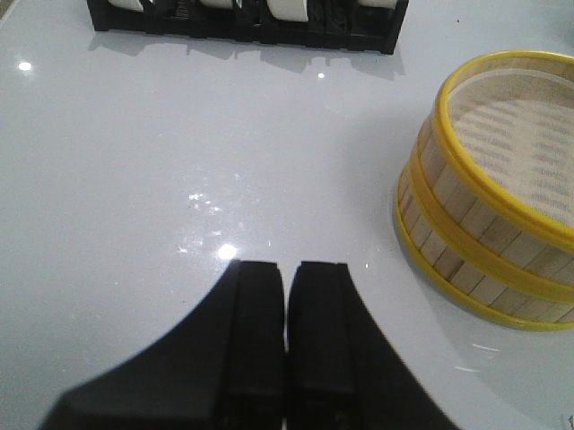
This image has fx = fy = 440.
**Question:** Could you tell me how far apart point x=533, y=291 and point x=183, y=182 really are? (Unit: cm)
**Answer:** Roughly 32.2 centimeters.

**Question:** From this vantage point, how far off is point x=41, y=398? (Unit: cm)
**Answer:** Roughly 31.4 centimeters.

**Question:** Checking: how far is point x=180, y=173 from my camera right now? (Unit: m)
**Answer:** Roughly 0.452 meters.

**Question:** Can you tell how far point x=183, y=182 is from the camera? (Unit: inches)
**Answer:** Roughly 17.5 inches.

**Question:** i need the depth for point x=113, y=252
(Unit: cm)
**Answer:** Roughly 39.0 centimeters.

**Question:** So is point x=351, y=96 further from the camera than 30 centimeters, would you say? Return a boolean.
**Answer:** True

